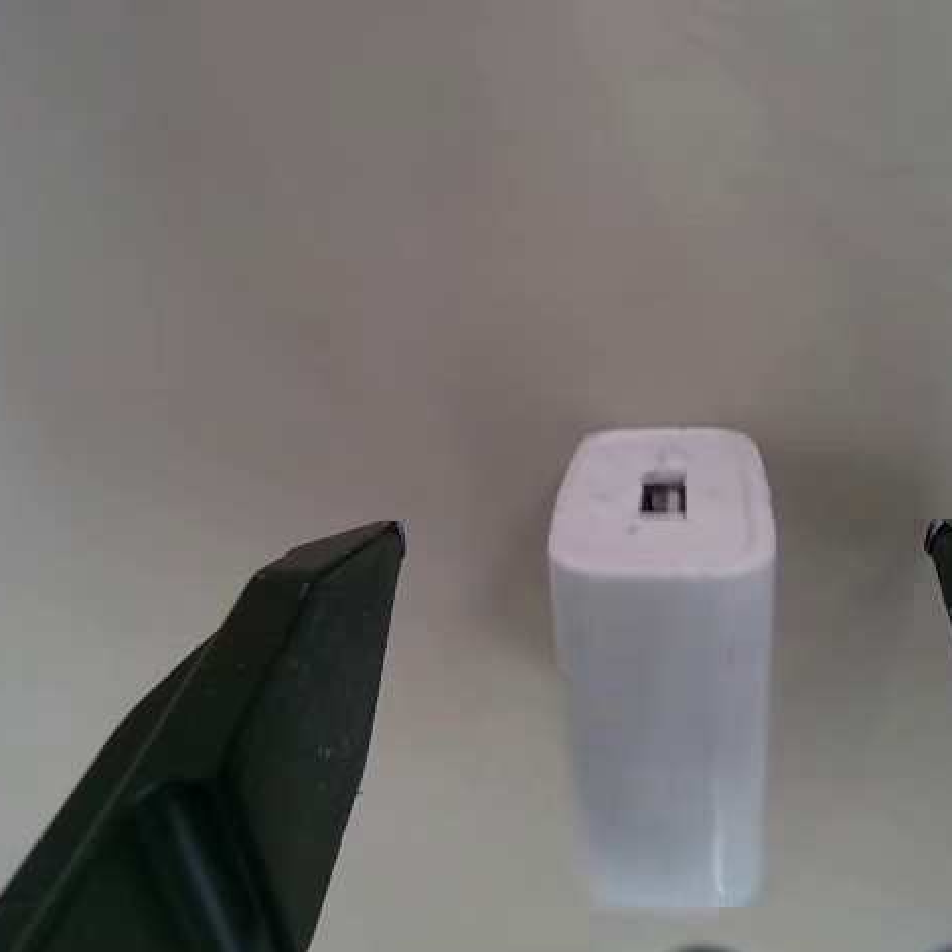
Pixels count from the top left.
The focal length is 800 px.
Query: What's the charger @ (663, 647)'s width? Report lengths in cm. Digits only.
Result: 2.2
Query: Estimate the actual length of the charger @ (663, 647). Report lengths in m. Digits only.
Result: 0.058
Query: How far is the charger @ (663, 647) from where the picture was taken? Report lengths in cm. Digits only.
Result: 8.0
